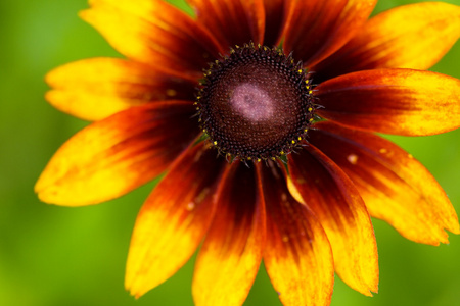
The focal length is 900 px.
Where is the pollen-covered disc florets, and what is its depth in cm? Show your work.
Position in the image: (256, 103)
Opposite edges: (199, 118), (311, 88)
Size in the image = √((311 - 199)² + (118 - 88)²) = 116 px
True size ≈ 1.8 cm
Distance = focal length × true size / size in the image = 900 × 1.8 / 116 = 14.0 cm
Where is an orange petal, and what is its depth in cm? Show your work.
Position in the image: (117, 154)
Opposite edges: (39, 195), (192, 113)
Size in the image = √((192 - 39)² + (195 - 113)²) = 174 px
True size ≈ 2.7 cm
Distance = focal length × true size / size in the image = 900 × 2.7 / 174 = 14.0 cm
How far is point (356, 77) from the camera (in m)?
0.14
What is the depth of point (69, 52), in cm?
17.5
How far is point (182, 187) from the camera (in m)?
0.14
